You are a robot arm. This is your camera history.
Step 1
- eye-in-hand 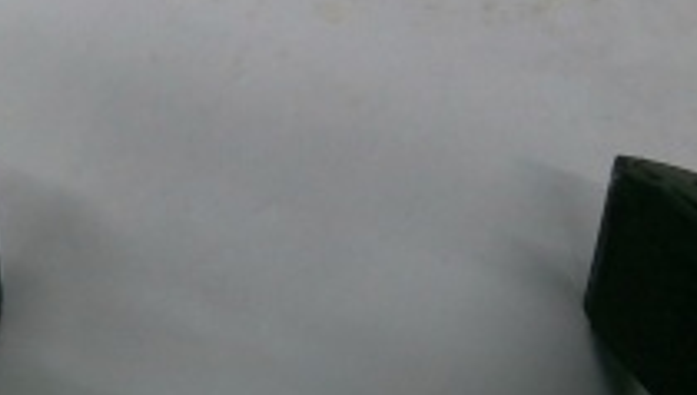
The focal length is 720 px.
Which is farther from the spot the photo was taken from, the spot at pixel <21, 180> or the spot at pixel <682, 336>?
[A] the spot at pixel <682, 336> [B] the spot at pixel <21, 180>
[B]
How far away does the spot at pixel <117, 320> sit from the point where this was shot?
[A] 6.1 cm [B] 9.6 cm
[B]
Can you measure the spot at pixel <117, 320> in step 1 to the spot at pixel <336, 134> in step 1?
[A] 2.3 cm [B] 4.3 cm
[B]
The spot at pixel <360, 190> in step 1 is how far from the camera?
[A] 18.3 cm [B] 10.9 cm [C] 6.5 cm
[B]
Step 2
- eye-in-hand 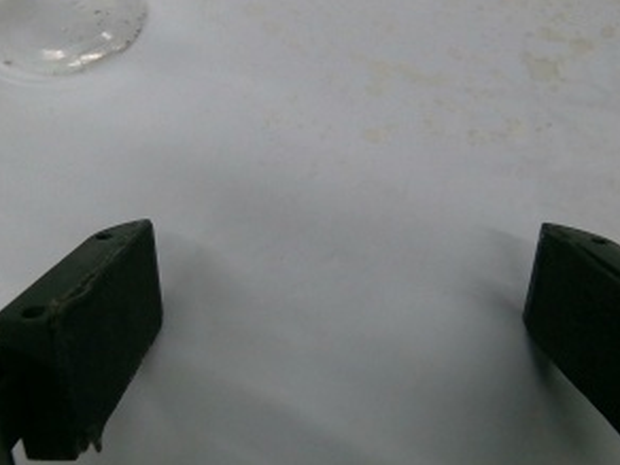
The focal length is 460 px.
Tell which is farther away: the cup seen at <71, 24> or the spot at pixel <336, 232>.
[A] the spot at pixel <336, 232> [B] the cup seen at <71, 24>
[B]
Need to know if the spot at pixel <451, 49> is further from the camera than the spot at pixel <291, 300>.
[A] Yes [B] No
[A]
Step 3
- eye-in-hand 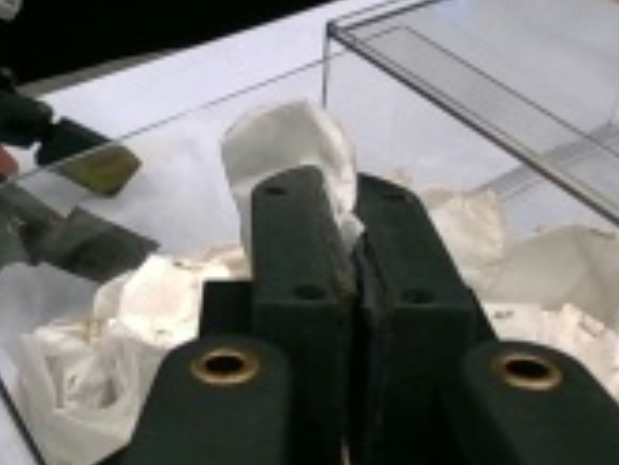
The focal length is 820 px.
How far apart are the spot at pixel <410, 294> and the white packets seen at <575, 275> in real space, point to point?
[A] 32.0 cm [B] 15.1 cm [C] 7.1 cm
[B]
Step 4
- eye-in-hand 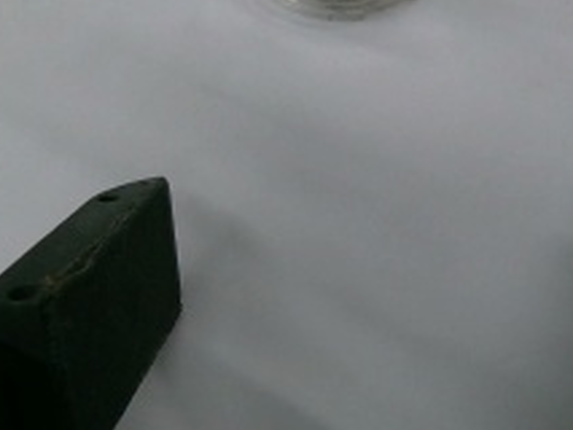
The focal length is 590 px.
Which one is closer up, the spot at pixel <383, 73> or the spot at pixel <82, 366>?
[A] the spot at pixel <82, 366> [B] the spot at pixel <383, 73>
[A]
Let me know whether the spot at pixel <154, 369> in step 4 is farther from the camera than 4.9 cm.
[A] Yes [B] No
[A]
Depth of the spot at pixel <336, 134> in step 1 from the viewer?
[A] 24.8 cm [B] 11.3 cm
[B]
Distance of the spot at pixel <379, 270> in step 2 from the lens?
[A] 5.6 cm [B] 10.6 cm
[B]
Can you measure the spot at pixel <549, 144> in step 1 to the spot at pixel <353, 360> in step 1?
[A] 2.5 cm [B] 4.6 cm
[B]
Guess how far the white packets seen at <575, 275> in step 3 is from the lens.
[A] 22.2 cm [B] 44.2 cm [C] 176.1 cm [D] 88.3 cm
[A]
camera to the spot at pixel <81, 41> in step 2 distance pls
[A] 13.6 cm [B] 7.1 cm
[A]
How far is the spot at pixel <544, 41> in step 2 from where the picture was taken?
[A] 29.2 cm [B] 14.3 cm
[B]
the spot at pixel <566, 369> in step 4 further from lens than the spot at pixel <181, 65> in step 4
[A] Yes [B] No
[B]
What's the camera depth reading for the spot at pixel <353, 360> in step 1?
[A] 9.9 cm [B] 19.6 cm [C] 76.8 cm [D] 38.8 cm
[A]
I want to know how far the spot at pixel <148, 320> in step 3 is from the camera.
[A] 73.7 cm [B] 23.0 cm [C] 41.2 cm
[B]
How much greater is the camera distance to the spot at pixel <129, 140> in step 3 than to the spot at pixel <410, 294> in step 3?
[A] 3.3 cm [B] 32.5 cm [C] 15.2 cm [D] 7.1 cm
[C]
